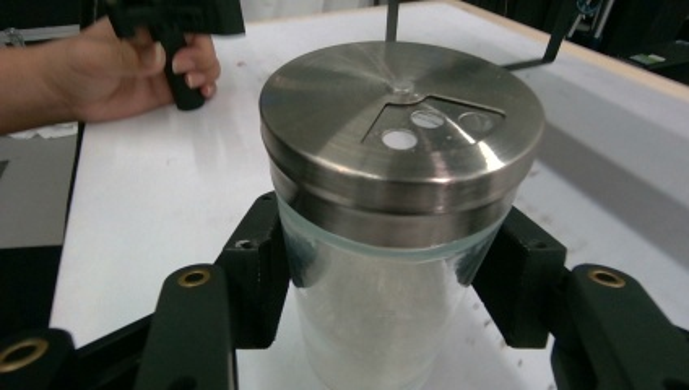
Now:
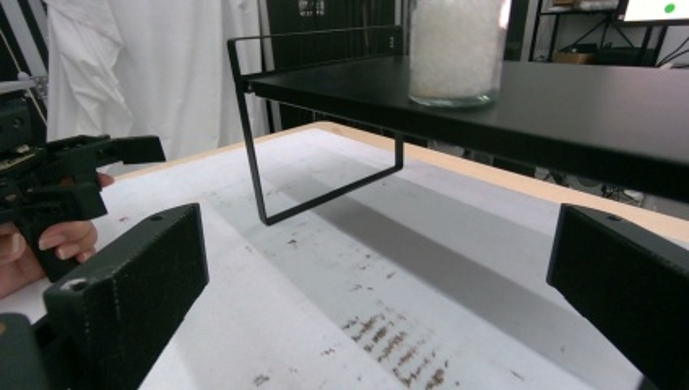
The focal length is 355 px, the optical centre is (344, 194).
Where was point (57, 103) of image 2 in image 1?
out of view
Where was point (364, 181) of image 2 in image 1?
[502, 69]
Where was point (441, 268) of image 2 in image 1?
[597, 180]
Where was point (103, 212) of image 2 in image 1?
[240, 31]
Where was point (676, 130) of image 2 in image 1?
out of view
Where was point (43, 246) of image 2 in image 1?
[175, 68]
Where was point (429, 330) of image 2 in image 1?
[579, 241]
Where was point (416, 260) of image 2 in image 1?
[566, 165]
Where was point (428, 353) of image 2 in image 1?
hidden
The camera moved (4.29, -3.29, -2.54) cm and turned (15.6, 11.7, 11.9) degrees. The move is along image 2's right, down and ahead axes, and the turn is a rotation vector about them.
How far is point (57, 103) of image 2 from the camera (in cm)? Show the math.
In image 1: out of view, so can't triangulate
Depth by eye ≈ 140.9 cm
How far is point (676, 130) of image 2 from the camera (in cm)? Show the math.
In image 1: out of view, so can't triangulate
Depth by eye ≈ 12.8 cm
